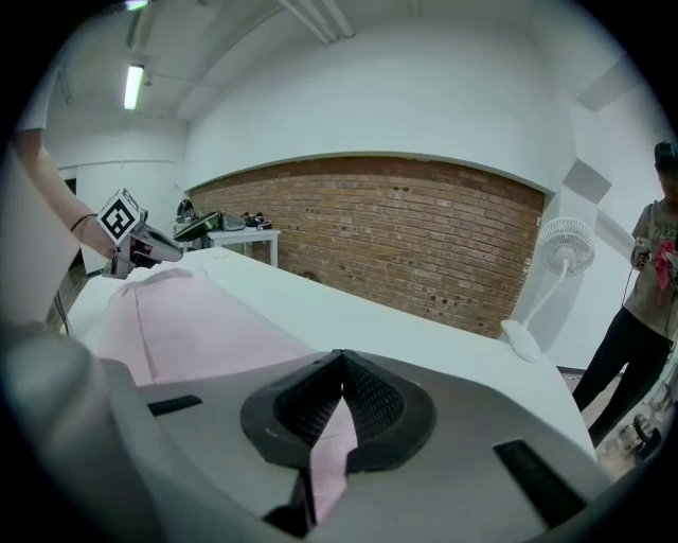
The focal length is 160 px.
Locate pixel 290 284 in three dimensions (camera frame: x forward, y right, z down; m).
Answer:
(0.365, -0.122, 0.024)

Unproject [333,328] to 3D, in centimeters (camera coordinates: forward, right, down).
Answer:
(23.8, -1.5, 8.3)

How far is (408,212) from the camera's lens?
1.077 metres

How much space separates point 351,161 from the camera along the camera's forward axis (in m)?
1.128

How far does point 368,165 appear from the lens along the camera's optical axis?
1089 mm

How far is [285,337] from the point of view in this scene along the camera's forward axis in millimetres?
205

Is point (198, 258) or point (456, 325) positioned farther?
point (456, 325)

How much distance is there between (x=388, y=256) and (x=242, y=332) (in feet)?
3.828

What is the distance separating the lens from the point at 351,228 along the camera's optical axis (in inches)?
50.86

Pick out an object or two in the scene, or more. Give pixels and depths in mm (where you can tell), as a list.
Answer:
- white fan (566, 250)
- brick wall (424, 249): 1098 mm

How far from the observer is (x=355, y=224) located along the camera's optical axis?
1267mm

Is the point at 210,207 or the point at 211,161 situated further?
the point at 210,207

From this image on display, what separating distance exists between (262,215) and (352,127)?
4.282 ft

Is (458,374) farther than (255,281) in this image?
No

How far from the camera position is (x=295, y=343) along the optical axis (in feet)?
0.651

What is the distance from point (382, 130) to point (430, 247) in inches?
35.36

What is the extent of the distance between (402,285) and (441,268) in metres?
0.330

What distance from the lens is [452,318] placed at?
3.693 ft
